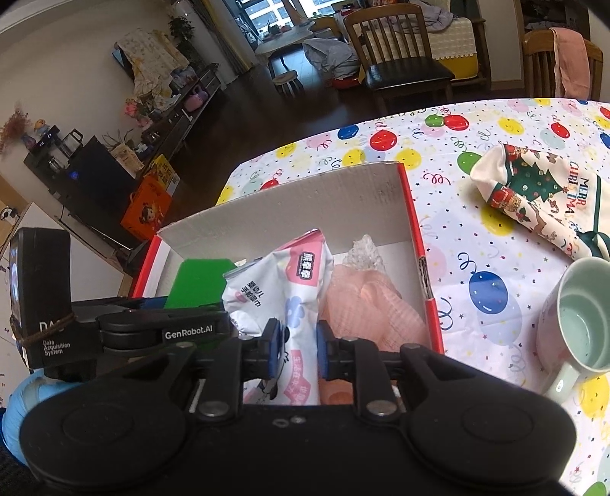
I'd like the distance from the camera to pixel (456, 221).
1) 184.0 centimeters
2) 98.4 centimeters
3) 28.1 centimeters
4) 52.6 centimeters
Answer: 3
What distance separates pixel (179, 55) from the camera?
1) 447.1 centimeters
2) 285.1 centimeters
3) 181.8 centimeters
Answer: 2
Please report the distance between the lens and pixel (342, 181).
1) 13.2 centimeters
2) 7.3 centimeters
3) 23.9 centimeters
Answer: 3
Which one's further back, pixel (155, 177) or pixel (349, 21)?
1) pixel (349, 21)
2) pixel (155, 177)
Answer: 2
i need the depth for pixel (533, 228)
1) 21.2 centimeters
2) 14.0 centimeters
Answer: 1
